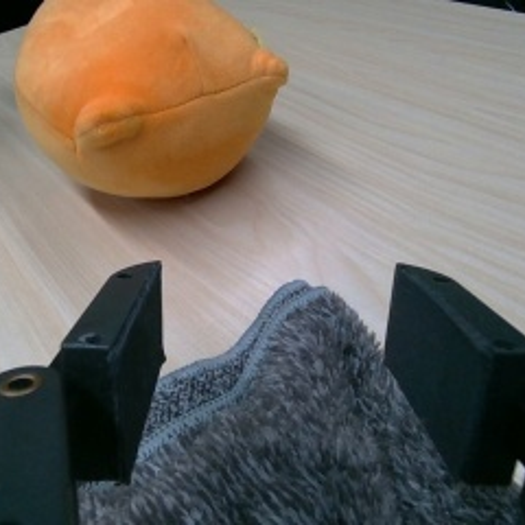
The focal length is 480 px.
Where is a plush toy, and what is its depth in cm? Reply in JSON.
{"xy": [149, 82], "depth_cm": 20.4}
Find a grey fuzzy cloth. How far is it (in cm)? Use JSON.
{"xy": [285, 442], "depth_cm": 12.0}
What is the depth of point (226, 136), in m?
0.23
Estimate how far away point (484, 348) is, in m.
0.07
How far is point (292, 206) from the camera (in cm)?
25.6
